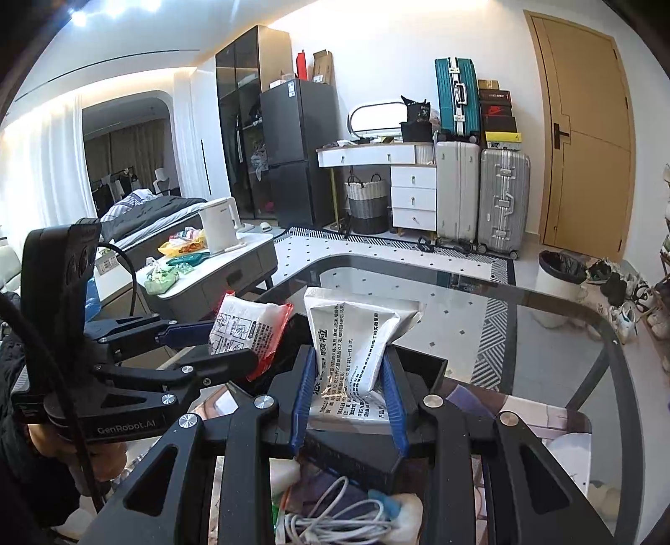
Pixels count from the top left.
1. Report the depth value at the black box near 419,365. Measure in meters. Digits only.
0.229
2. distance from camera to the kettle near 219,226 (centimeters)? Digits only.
99.9
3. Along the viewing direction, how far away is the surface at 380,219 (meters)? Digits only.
2.068
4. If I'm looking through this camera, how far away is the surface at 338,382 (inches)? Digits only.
4.8
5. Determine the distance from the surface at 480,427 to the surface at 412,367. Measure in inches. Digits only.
6.7
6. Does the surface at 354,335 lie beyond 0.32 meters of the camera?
Nope
